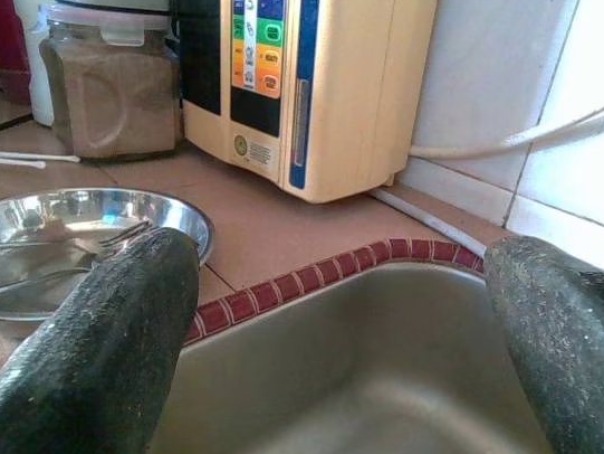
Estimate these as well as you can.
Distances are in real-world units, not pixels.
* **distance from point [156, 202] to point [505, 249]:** 28.4 cm.
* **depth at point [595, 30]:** 33.0 cm.
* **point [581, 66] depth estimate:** 34.2 cm.
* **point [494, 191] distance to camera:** 41.7 cm.
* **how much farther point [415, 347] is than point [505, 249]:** 29.6 cm.
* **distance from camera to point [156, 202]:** 33.0 cm.
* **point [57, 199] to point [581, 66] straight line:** 41.0 cm.
